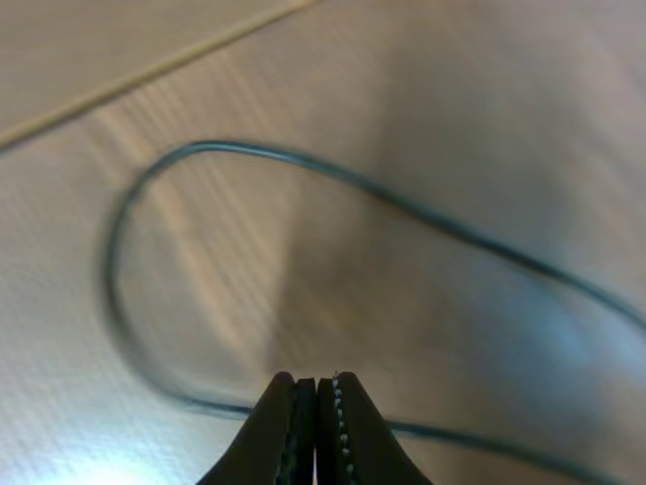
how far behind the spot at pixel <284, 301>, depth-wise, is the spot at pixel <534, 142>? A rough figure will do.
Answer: 43 millimetres
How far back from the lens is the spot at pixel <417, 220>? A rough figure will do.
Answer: 211 millimetres
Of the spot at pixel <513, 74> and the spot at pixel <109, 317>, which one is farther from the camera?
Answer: the spot at pixel <513, 74>
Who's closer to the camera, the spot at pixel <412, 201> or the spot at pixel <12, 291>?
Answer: the spot at pixel <12, 291>
